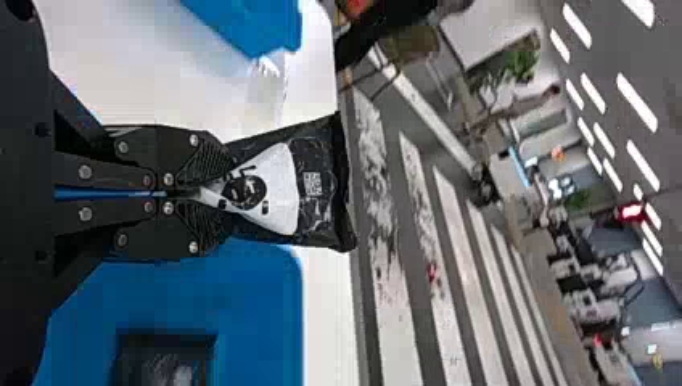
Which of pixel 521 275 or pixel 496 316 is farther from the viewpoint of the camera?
pixel 521 275

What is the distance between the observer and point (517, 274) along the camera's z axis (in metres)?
4.99

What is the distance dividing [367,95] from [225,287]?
3.02m

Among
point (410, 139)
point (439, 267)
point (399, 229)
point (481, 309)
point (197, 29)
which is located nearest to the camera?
point (197, 29)

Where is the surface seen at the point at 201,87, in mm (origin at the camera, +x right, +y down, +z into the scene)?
(-175, -127, 423)

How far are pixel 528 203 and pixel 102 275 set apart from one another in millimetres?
7366

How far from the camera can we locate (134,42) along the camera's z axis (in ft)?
1.21

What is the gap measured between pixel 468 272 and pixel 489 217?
6.629 feet

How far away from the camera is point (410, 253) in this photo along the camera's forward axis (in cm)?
253.1

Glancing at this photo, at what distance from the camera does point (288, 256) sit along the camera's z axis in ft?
1.03

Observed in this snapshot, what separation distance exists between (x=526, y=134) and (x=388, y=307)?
6192 millimetres

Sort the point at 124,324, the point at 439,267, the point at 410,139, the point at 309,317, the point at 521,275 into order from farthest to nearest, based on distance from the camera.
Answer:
the point at 521,275 → the point at 410,139 → the point at 439,267 → the point at 309,317 → the point at 124,324

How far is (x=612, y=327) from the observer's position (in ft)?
19.53

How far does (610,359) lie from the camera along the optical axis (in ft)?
19.09

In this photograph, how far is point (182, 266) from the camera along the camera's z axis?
0.957 feet

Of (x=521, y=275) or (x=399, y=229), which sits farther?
(x=521, y=275)

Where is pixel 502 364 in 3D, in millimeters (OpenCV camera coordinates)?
(1390, 1533, 3073)

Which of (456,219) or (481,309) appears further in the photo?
(456,219)

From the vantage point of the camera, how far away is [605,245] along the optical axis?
6.19m

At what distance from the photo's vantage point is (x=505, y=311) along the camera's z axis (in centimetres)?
380.0

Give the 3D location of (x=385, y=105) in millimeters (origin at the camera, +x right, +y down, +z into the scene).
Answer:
(387, -851, 3440)

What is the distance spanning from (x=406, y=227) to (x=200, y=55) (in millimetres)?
2344

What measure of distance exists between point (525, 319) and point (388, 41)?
374.5 centimetres
